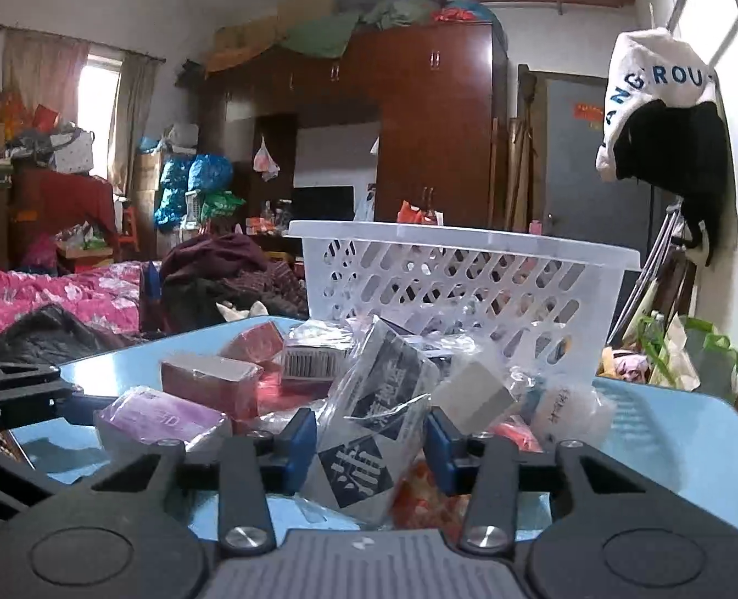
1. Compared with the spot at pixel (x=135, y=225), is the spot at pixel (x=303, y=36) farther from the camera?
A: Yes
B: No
B
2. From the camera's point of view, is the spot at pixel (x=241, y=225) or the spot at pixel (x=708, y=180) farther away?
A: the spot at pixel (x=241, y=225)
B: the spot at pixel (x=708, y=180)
A
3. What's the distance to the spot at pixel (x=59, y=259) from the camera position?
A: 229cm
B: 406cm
A
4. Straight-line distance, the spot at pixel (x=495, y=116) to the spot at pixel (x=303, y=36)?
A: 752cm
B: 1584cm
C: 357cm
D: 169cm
D
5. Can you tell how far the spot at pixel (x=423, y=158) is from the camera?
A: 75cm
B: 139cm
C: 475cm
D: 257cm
D
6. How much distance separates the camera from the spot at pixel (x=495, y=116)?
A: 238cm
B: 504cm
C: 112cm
A
